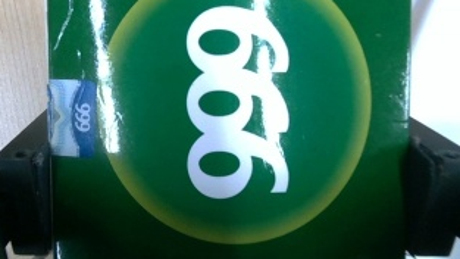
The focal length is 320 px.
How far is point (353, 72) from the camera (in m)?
0.058
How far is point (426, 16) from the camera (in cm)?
15.3
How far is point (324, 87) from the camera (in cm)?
5.7
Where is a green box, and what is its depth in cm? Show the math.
Location: (228, 21)
Opposite edges: (50, 93), (407, 93)
Size in the image = 407 - 50 = 357 px
True size: about 6.5 cm
Depth = focal length * true size / size in the image = 320 * 6.5 / 357 = 5.8 cm
